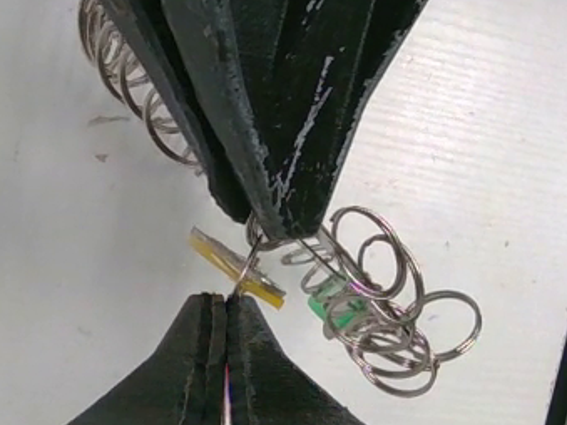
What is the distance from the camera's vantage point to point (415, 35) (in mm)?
328

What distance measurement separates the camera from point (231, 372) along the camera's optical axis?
0.100 meters

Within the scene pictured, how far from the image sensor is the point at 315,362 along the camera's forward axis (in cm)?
34.0

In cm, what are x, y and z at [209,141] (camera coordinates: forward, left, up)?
(12.2, 1.3, 1.2)

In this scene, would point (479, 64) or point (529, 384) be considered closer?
point (479, 64)

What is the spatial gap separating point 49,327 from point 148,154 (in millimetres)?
89

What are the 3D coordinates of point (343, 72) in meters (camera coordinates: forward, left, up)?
(0.126, -0.010, 0.024)

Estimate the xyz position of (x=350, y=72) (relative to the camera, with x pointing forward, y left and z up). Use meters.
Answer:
(0.127, -0.011, 0.024)

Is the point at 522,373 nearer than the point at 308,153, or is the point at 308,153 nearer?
the point at 308,153

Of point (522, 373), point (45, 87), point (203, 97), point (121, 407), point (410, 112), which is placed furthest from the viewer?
point (522, 373)

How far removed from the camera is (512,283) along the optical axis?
1.153 feet

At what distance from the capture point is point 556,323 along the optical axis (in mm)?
357

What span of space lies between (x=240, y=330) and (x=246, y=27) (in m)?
0.047

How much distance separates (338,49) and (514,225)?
247 mm

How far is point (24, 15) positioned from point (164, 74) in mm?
215

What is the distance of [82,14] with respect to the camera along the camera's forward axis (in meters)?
0.299

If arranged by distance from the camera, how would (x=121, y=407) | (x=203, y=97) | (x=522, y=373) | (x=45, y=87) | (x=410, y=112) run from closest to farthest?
1. (x=121, y=407)
2. (x=203, y=97)
3. (x=45, y=87)
4. (x=410, y=112)
5. (x=522, y=373)

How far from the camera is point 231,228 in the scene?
0.326m

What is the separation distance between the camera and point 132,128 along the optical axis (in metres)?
0.312

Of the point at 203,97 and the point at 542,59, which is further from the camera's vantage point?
the point at 542,59

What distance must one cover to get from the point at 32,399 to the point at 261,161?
24.5cm

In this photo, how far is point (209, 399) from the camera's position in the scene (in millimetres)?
91

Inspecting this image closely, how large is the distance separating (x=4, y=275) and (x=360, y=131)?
17.0 centimetres
